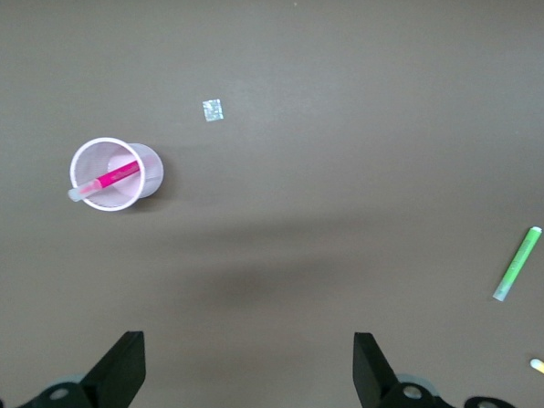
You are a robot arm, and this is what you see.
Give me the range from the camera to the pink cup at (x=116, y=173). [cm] 45.6 cm.
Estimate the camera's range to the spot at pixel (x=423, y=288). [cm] 56.7 cm.
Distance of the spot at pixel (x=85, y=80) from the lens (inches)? 19.8 in.
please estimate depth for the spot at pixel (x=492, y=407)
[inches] 3.7 in.
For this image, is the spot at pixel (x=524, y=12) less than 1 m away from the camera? Yes.
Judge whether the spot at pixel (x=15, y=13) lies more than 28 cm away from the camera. Yes.
